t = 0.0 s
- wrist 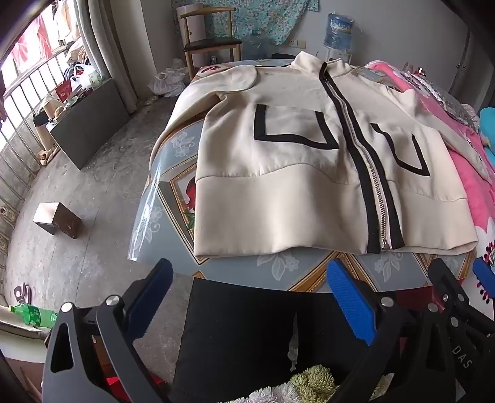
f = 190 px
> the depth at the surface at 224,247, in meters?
0.181
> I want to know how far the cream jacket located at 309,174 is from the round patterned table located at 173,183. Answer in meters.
0.169
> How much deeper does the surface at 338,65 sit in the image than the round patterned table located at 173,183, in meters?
0.148
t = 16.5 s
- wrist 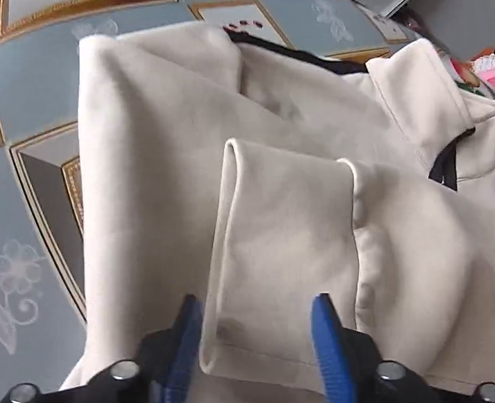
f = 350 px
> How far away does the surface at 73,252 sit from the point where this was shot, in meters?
0.133
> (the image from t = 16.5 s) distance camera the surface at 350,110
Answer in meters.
0.234
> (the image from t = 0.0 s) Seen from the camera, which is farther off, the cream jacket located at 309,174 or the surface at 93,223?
surface at 93,223
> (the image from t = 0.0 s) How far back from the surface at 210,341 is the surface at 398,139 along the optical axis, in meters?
0.065
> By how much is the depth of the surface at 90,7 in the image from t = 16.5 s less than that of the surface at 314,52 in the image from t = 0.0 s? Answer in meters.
1.203
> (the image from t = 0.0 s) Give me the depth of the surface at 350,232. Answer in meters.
0.182
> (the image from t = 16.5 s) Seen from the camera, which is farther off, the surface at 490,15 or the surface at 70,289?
surface at 490,15
